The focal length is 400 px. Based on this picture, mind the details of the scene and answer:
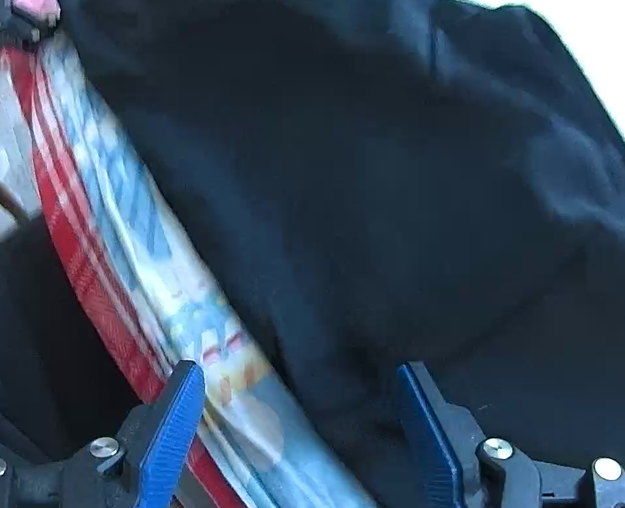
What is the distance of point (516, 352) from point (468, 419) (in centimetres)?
5.6

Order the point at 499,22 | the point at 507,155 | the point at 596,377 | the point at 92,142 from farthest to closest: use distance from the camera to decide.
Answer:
1. the point at 92,142
2. the point at 499,22
3. the point at 507,155
4. the point at 596,377

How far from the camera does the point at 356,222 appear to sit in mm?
149

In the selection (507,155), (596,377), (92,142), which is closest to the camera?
(596,377)

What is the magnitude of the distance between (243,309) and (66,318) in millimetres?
155

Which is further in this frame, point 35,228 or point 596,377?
point 35,228

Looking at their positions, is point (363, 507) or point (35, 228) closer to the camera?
point (363, 507)

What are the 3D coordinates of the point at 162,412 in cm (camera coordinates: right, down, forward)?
(-3.6, 3.8, 8.6)

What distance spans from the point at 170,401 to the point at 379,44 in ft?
0.614

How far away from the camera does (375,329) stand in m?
0.135

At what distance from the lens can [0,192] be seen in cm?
85.7

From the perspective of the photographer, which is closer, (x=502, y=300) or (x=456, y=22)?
(x=502, y=300)

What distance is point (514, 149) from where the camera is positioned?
0.156 metres

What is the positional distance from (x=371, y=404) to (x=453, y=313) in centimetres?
4.2

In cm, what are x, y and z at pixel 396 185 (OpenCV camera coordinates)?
(3.3, -2.7, 15.3)

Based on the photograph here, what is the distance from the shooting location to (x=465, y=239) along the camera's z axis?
141 millimetres

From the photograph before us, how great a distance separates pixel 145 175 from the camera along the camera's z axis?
0.643 feet

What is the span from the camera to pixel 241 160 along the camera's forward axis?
170 millimetres

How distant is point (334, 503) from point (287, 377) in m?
0.048

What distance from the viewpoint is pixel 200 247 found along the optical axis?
0.540 feet

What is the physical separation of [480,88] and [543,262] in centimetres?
9.1

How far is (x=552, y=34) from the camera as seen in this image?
181mm

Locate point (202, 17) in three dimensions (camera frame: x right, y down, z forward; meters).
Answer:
(-0.060, -0.132, 0.189)
